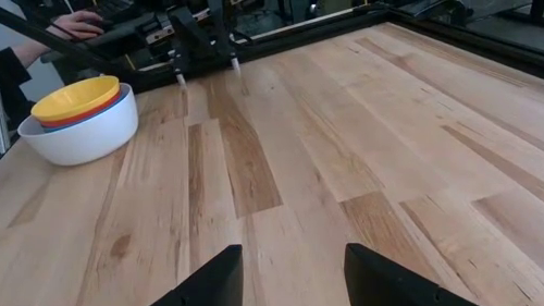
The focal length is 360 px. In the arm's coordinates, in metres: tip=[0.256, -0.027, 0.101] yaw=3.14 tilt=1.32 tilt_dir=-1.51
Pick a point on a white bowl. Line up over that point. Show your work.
White bowl: pixel (71, 146)
Spot straight below the gripper: below the image
Offset right in the image ≈ -0.287 m
Offset up in the image ≈ 0.327 m
Image right, in the arm's axes = (cos(yaw), sin(yaw)) = (cos(3.14), sin(3.14)) = (-1.000, 0.002)
Image up, in the arm's axes = (-sin(yaw), cos(yaw)) = (-0.002, -1.000)
Move = offset right · image right + offset up · image up = -0.287 · (-1.000, 0.002) + 0.327 · (-0.002, -1.000) = (0.286, -0.328) m
Target = tip + move = (0.256, -0.027) + (0.286, -0.328) = (0.542, -0.355) m
Distance to move = √(0.286² + (-0.328)²) = 0.435 m
Already lined up (within 0.02 m)? 0.435 ≥ 0.02, so no
